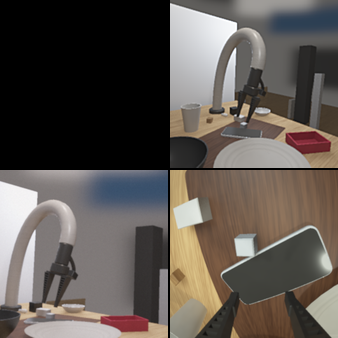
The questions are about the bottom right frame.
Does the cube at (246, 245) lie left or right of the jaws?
Left
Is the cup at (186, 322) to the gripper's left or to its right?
Left
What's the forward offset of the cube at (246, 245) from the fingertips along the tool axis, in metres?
0.032 metres
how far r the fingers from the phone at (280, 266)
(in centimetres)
5.3 centimetres
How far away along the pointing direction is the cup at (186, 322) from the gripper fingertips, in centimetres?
3.4 centimetres
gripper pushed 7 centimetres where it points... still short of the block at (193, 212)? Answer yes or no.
No
